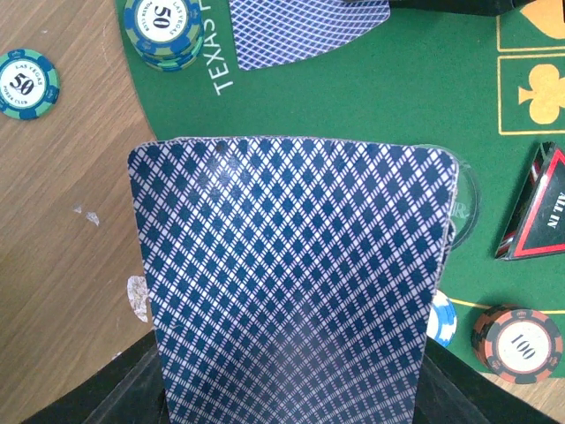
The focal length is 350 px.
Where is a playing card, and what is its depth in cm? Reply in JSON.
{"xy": [275, 31], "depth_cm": 18.9}
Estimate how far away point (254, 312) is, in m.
0.066
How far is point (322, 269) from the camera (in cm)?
6.3
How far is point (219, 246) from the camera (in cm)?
6.1
